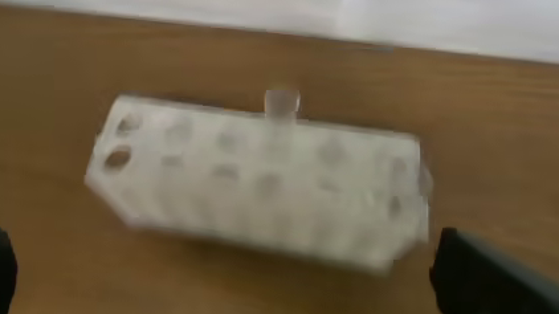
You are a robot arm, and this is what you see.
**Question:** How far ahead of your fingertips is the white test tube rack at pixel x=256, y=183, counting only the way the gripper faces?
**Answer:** 11.1 centimetres

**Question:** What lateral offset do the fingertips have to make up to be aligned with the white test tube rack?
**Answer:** Right by 1.0 centimetres

